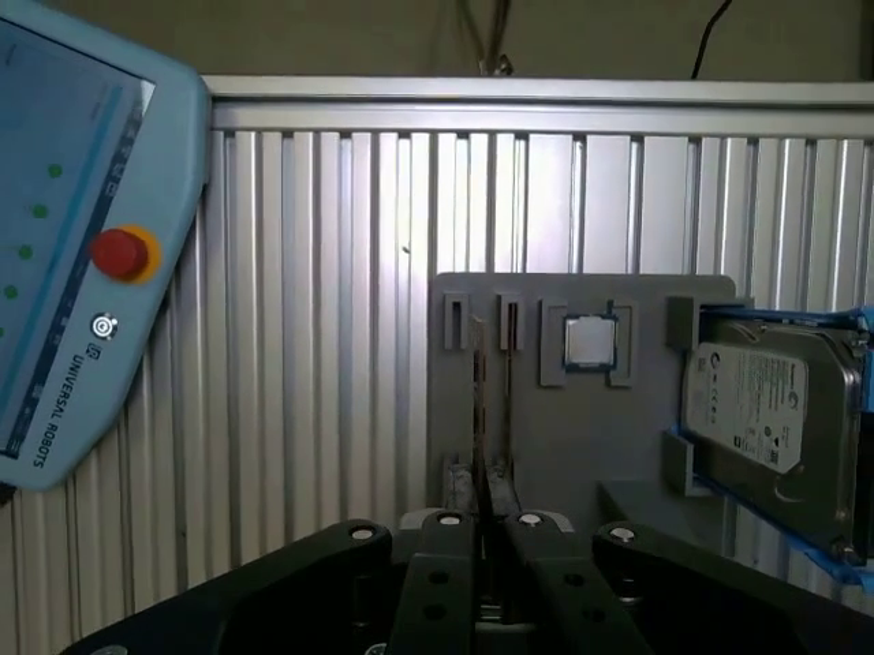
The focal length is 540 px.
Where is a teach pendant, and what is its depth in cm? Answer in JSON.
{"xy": [67, 232], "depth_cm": 34.1}
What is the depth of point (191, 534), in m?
0.39
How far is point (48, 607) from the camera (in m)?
0.39
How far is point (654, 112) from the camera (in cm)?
36.4
